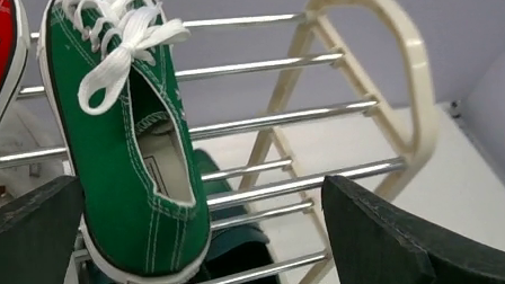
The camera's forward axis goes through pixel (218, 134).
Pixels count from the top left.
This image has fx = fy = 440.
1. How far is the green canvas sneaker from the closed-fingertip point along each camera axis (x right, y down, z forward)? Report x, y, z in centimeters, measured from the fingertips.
(-5.6, -7.2, 9.5)
